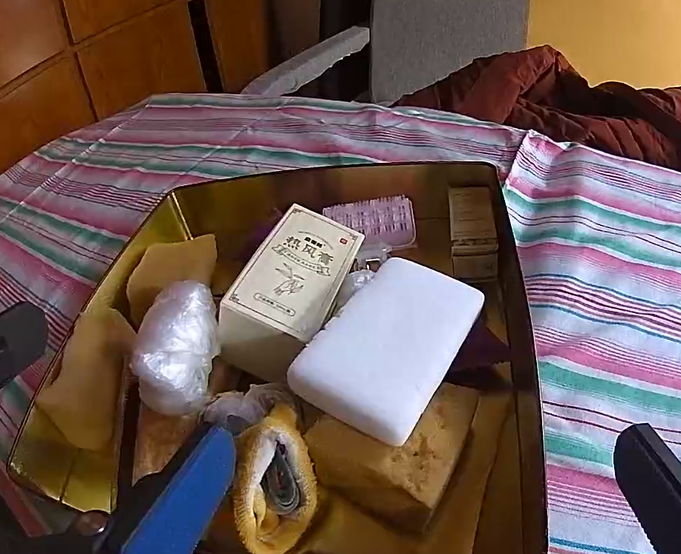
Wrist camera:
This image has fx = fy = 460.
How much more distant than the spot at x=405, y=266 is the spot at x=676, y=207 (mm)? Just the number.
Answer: 93
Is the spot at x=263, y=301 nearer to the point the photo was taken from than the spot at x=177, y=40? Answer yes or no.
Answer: yes
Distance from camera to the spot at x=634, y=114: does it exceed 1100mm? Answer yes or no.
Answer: no
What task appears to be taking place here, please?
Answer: A gripper seems to be reaching into a container of assorted items, perhaps to pick one up.
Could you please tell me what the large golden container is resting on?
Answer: A striped tablecloth
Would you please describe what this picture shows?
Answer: A golden container filled with assorted items, including a cream box with Chinese writing, a white block and a plastic-wrapped bundle, sits on a striped cloth with dark gripper parts at the edges of the view.
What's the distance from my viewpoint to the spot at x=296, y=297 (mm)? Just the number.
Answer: 241
